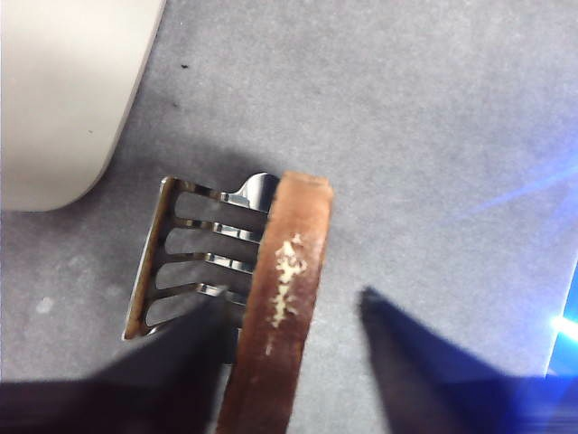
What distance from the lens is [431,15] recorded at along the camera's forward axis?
24.8 centimetres

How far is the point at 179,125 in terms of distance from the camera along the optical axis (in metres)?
0.259

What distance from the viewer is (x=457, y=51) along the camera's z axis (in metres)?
0.247

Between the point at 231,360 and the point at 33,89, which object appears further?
the point at 33,89

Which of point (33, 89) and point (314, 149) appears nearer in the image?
point (33, 89)

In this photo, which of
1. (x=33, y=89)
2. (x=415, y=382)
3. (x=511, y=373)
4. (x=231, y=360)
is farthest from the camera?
(x=511, y=373)

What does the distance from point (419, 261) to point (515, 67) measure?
128 mm

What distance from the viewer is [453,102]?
0.809 feet

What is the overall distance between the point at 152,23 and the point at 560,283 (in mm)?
279

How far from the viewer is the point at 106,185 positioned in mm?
262

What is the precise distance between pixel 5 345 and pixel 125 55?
20.1 centimetres

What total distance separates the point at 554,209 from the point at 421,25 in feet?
0.442

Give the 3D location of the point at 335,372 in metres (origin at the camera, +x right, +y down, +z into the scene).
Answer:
(0.024, 0.095, 0.251)

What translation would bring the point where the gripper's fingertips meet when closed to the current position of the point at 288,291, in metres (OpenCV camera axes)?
(-0.002, -0.008, -0.028)

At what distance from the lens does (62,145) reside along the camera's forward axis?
197 mm

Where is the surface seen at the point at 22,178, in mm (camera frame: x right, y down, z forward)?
(-125, -18, 189)

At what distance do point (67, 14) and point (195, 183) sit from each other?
113 millimetres

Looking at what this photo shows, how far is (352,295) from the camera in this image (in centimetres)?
25.0

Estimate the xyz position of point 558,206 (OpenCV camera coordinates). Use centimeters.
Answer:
(15.4, -0.6, 24.2)

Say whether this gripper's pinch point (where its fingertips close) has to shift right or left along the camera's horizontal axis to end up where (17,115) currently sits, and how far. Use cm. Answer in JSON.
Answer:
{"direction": "left", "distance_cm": 11.1}

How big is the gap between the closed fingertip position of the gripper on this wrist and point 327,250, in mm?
121

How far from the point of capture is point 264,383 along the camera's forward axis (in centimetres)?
10.1

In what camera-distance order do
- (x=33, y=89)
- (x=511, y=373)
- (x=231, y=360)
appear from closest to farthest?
(x=231, y=360)
(x=33, y=89)
(x=511, y=373)

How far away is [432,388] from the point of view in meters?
0.081

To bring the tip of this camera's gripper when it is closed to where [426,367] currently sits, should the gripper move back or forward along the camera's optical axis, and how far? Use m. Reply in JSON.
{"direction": "back", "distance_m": 0.050}

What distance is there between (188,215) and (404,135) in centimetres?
14.2
